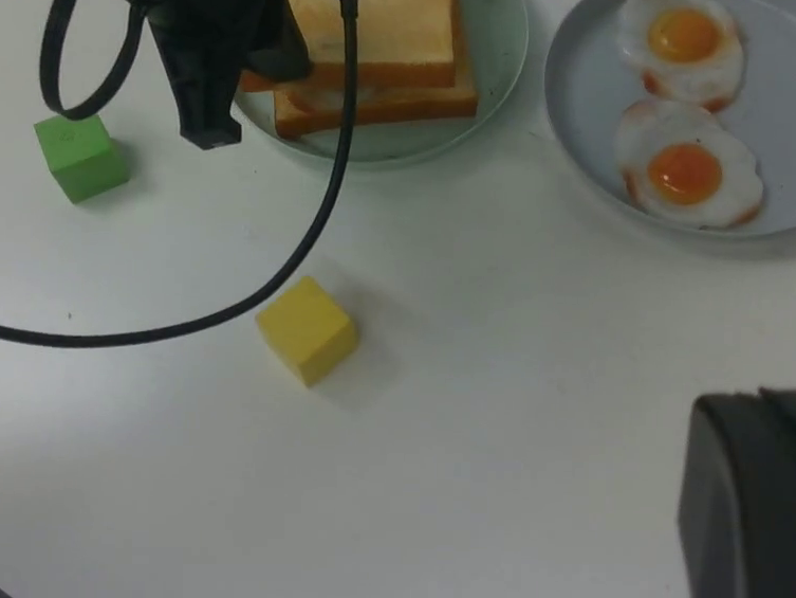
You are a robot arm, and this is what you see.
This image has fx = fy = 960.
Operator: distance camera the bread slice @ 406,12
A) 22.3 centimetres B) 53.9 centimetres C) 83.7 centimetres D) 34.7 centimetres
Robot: B)
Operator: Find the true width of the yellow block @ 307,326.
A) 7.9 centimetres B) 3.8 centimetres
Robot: B)
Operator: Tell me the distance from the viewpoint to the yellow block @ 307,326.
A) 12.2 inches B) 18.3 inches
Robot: B)
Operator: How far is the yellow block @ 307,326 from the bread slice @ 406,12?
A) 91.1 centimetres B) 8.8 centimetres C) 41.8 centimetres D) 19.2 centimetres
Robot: D)
